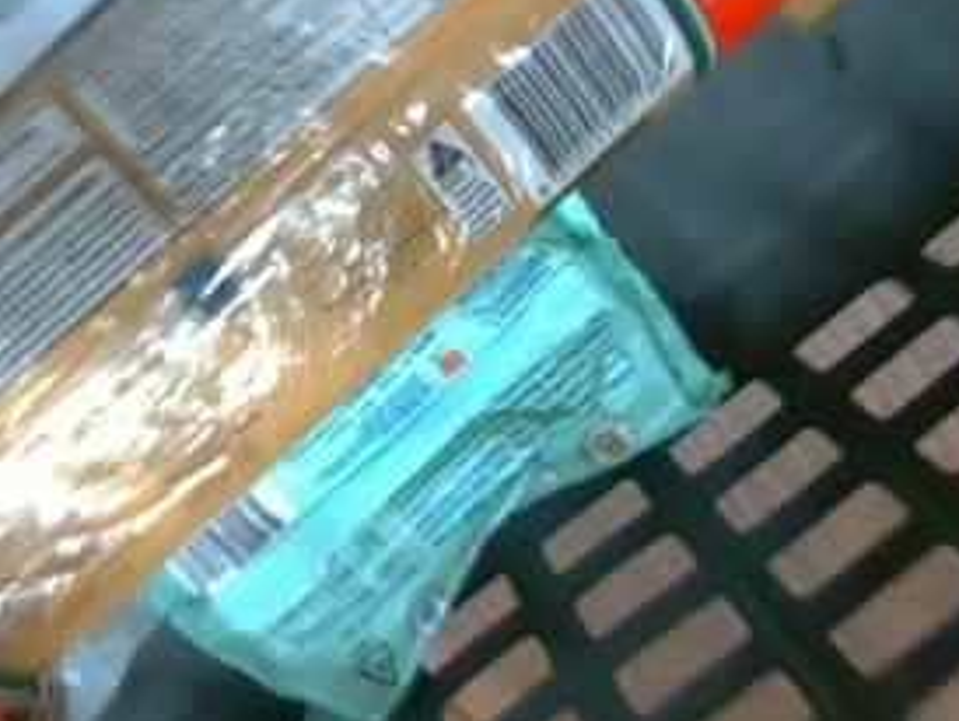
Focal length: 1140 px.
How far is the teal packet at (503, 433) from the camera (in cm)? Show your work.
Real size ≈ 12.3 cm
Endpoints: (242, 670), (657, 294)
Size in the image = √((657 − 242)² + (670 − 294)²) = 560 px
Depth = focal length × real size / size in the image = 1140 × 12.3 / 560 = 25.0 cm
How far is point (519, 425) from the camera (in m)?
0.24
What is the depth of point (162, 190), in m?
0.19
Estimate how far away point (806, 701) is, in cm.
19.2
